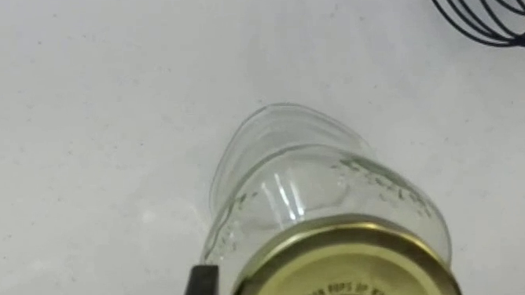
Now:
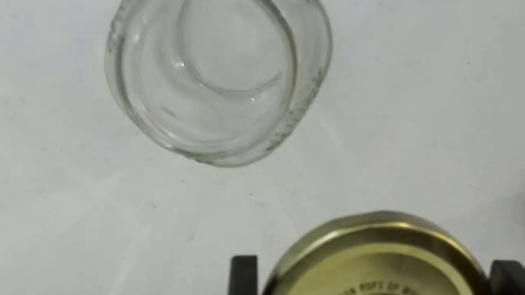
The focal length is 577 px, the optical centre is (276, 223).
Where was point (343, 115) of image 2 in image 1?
hidden
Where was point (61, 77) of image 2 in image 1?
[115, 250]
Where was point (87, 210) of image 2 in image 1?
out of view
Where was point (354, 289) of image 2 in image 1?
moved
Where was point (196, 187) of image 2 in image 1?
out of view
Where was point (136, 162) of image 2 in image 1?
out of view
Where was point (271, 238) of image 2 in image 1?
out of view
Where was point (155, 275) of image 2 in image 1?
out of view
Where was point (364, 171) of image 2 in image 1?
out of view
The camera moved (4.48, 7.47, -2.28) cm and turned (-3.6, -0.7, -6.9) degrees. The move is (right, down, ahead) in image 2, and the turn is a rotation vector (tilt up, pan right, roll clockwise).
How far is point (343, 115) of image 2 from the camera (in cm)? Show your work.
In image 1: hidden, so can't triangulate
Depth by eye ≈ 36.6 cm
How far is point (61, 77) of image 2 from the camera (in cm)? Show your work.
In image 1: (115, 250)
Lens distortion: small
Without the rotation = (115, 250) rotated by (3.6, 0.7, 6.9) degrees = (123, 195)
Disparity in y = 195 − 77 = 118 px
Pixels from centre = 195 − 223 = -28 px
Depth = (focal length × move down − pixels from centre × move ahead) ÷ disparity = (577 × 7.47 − (-28) × (-2.28)) ÷ 118 = (4310.19 − 63.84) ÷ 118 = 4246.35 ÷ 118 = 36.0 cm
